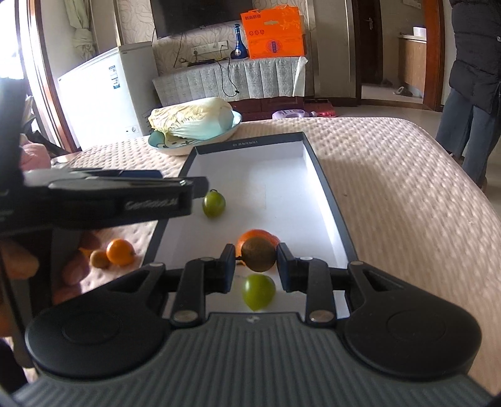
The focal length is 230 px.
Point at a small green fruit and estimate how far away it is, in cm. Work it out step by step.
Pixel: (214, 203)
Edges: (205, 214), (221, 194)
Size in pixels = √((221 − 205)² + (214 − 194)²) = 26 px
Actual size ≈ 3.0 cm
Distance = focal length × actual size / size in pixels = 230 × 3.0 / 26 = 26.5 cm
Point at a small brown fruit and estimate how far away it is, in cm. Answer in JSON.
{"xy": [99, 259], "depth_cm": 21.9}
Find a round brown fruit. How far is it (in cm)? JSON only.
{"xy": [259, 254], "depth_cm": 12.9}
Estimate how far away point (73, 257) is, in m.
0.12
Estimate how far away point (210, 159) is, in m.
0.36
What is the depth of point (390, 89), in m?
2.46
